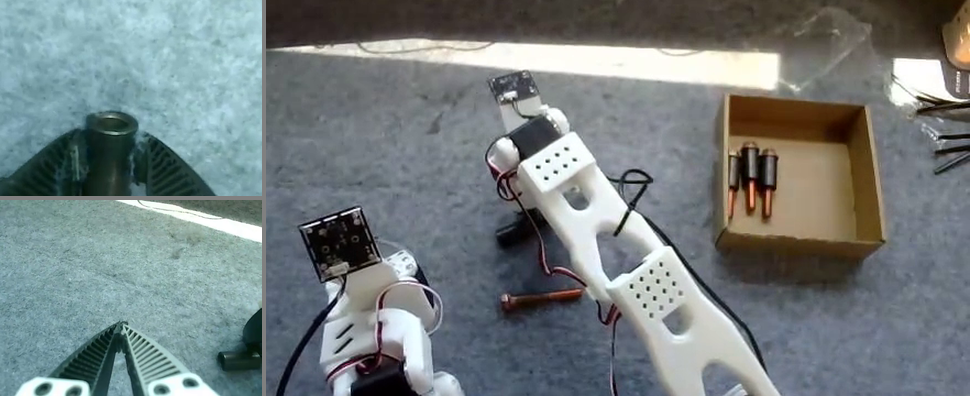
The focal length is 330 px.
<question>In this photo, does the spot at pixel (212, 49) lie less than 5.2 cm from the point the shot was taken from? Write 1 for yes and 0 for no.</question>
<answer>0</answer>
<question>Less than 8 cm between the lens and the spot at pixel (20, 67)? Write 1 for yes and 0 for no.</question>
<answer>0</answer>
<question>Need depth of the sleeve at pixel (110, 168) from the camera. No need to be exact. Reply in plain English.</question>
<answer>The sleeve at pixel (110, 168) appears at a camera distance of 11 cm.</answer>
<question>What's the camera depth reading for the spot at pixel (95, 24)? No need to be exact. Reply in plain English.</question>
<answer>The camera depth at the spot at pixel (95, 24) is 11 cm.</answer>
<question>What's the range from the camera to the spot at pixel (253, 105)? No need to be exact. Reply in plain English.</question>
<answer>The spot at pixel (253, 105) appears at a camera distance of 12 cm.</answer>
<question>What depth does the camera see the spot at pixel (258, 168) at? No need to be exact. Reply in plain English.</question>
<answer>As far as I can tell, the spot at pixel (258, 168) is 12 cm from the camera.</answer>
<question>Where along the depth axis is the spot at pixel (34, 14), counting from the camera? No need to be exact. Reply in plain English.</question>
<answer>Relative to the camera, the spot at pixel (34, 14) sits at a depth of 11 cm.</answer>
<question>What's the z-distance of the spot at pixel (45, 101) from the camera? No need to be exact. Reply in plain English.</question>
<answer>The spot at pixel (45, 101) sits 12 cm from the camera.</answer>
